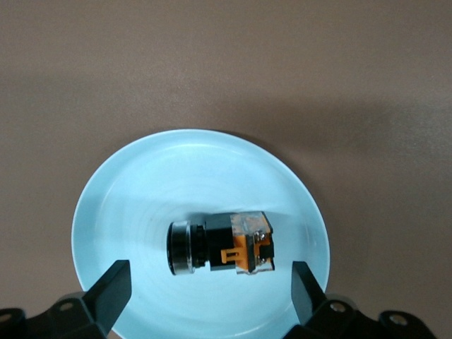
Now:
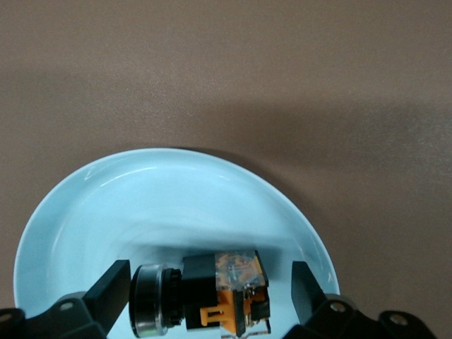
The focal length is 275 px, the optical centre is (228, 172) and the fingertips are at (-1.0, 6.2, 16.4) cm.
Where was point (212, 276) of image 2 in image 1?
[229, 227]
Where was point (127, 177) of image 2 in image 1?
[159, 154]
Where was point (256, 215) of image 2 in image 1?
[263, 183]
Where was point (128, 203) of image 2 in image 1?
[159, 176]
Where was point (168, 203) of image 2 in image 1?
[192, 175]
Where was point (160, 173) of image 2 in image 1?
[186, 150]
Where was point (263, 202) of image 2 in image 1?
[270, 173]
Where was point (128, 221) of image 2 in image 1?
[160, 190]
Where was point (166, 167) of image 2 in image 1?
[190, 145]
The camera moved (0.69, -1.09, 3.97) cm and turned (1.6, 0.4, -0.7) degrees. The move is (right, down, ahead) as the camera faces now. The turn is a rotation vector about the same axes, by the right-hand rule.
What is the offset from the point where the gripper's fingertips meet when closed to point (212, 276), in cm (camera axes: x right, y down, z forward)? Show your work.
Match in image 1: (229, 227)
Lens distortion: small
Without the rotation = (229, 227) rotated by (-1.6, -0.4, 0.7) degrees = (226, 235)
Parallax in y = 235 - 276 = -41 px
Pixels from centre = 235 - 172 = 63 px
Depth = (focal length * move down - pixels from centre * move ahead) / parallax = (275 * (-1.09) - 63 * 3.97) / (-41) = (-299.75 - 250.11) / (-41) = -549.86 / (-41) = 13.4 cm
Right of the camera = (x - centre x) * depth / focal length = (212 - 228) * 13.4 / 275 = -0.8 cm
Down from the camera = (y - centre y) * depth / focal length = (276 - 172) * 13.4 / 275 = 5.1 cm
Offset = (right, down, depth) - fingertips = (-0.8, 5.1, 13.4) - (-1.0, 6.2, 16.4) = (0.2, -1.1, -3.0) cm
Between the fingers? maybe
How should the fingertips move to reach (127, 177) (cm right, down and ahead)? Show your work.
Match in image 1: (159, 154)
Lens distortion: small
Without the rotation = (159, 154) rotated by (-1.6, -0.4, 0.7) degrees = (157, 161)
Parallax in x = 157 - 127 = 30 px
Pixels from centre = 157 - 228 = -71 px
Depth = (focal length * move right - pixels from centre * move ahead) / parallax = (275 * 0.69 - (-71) * 3.97) / 30 = (189.75 - (-281.87)) / 30 = 471.62 / 30 = 15.7 cm
Right of the camera = (x - centre x) * depth / focal length = (127 - 228) * 15.7 / 275 = -5.8 cm
Down from the camera = (y - centre y) * depth / focal length = (177 - 172) * 15.7 / 275 = 0.3 cm
Offset = (right, down, depth) - fingertips = (-5.8, 0.3, 15.7) - (-1.0, 6.2, 16.4) = (-4.8, -5.9, -0.7) cm
Between the fingers? no
